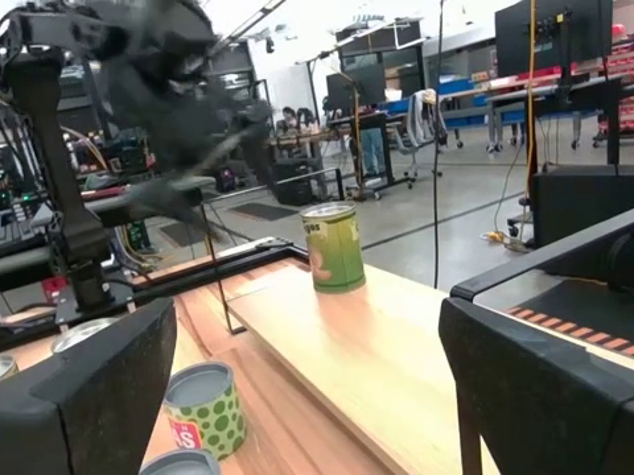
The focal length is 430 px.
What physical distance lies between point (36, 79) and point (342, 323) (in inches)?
21.06

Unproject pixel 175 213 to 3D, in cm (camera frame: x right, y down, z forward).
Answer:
(-14.1, -2.4, 41.2)

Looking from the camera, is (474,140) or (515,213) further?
(474,140)

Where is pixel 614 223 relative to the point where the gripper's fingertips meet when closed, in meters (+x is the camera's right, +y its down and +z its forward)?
(0.154, -0.026, 0.127)

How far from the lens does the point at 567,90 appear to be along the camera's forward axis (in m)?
2.406

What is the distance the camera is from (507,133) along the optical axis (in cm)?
566.5

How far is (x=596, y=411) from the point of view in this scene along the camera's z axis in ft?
0.220

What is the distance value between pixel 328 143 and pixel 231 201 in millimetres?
1278

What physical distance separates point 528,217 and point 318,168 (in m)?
2.336

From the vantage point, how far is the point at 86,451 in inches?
2.44

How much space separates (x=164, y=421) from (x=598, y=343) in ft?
6.115

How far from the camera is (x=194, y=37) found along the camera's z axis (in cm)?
36.6

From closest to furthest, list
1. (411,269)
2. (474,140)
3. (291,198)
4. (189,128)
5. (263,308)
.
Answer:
(189,128), (263,308), (411,269), (291,198), (474,140)

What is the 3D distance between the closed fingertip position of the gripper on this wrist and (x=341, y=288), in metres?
0.422

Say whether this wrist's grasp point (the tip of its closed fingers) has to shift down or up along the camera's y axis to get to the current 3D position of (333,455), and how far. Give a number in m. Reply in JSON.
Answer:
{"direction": "down", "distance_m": 0.154}

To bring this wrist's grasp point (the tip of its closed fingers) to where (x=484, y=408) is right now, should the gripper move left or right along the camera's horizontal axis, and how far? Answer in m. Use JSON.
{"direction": "right", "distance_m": 0.036}

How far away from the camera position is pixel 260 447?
356 millimetres

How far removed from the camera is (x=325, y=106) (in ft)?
14.975

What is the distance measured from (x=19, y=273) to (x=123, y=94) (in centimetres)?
68.9

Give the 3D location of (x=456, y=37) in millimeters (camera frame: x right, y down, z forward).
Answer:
(1492, -2167, 4795)

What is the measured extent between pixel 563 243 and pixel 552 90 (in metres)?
2.616

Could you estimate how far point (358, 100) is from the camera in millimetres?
4391

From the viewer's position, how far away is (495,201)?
12.871 feet

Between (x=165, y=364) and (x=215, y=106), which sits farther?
(x=215, y=106)

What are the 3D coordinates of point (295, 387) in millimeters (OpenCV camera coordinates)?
(-23, 152, 432)

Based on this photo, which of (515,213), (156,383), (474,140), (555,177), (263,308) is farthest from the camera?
(474,140)

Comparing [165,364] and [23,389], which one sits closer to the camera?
[23,389]
